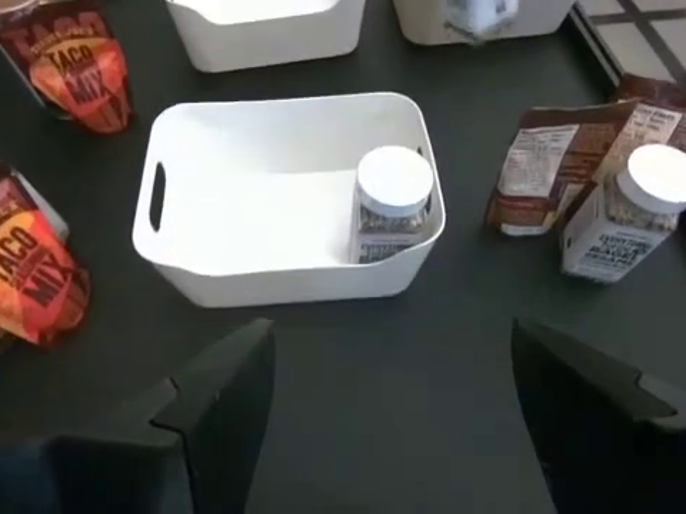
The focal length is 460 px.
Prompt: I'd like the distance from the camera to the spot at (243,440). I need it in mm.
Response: 84mm

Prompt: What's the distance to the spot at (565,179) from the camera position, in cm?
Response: 33.0cm

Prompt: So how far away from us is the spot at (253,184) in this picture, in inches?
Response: 15.4in

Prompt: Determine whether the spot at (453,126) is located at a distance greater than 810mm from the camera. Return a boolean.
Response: false

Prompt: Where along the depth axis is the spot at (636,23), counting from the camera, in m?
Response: 1.948m

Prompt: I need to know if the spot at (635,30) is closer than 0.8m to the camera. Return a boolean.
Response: false

